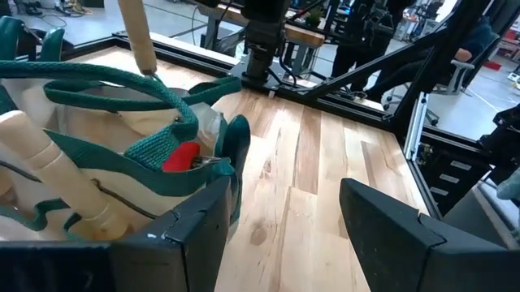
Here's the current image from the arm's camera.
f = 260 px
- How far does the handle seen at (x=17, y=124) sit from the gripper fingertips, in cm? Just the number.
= 10.5
